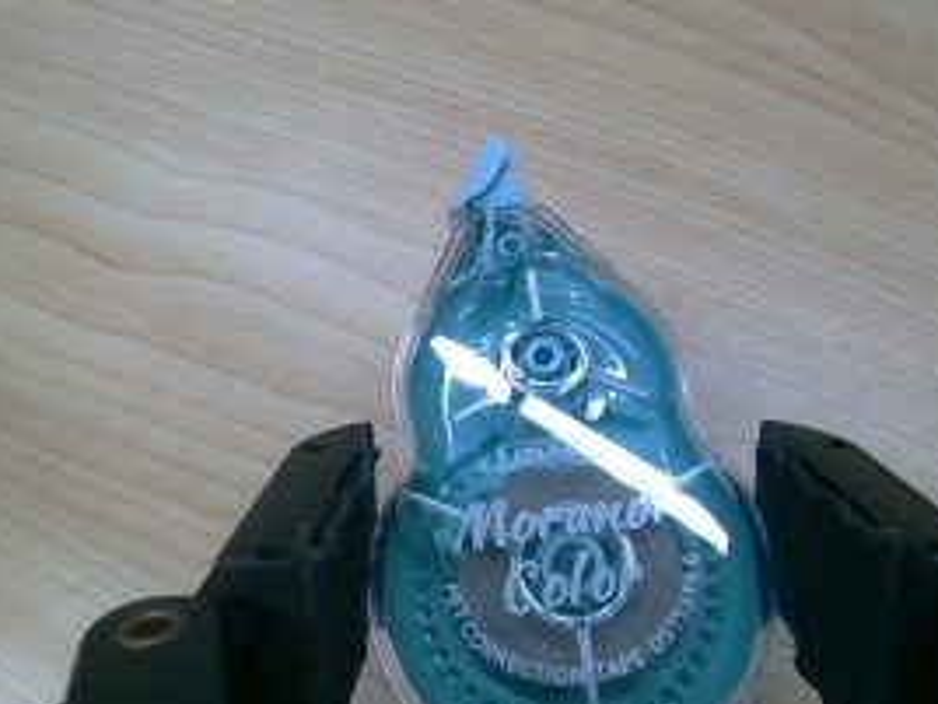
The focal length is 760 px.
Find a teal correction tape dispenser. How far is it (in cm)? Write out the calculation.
Position in the image: (575, 593)
Edges: (376, 559), (689, 402)
Span in the image = sqrt((689 - 376)**2 + (559 - 402)**2) = 350 px
Physical span ~ 3.9 cm
Distance from the camera = focal length * physical span / span in the image = 760 * 3.9 / 350 = 8.5 cm
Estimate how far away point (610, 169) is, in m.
0.176
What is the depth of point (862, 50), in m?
0.185
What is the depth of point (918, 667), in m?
0.069
